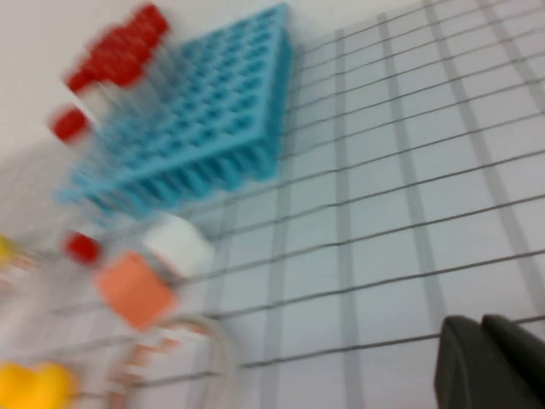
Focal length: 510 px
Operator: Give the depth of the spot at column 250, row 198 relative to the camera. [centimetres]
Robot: 42.7
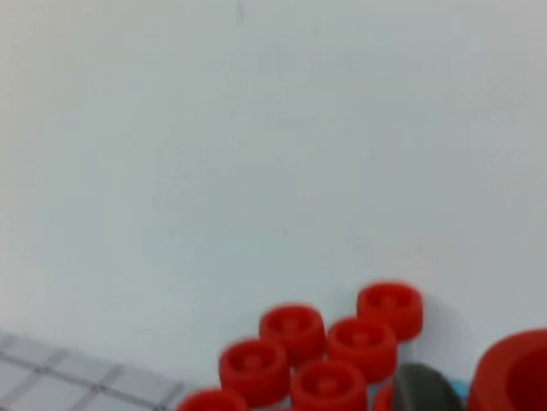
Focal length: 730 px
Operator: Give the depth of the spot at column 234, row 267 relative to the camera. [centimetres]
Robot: 42.1
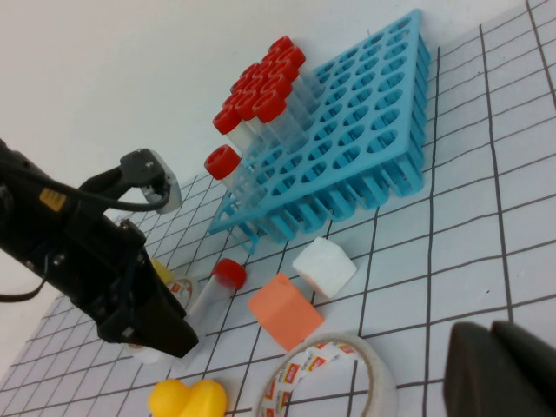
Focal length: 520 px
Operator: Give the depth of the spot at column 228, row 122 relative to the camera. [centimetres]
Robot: 54.3
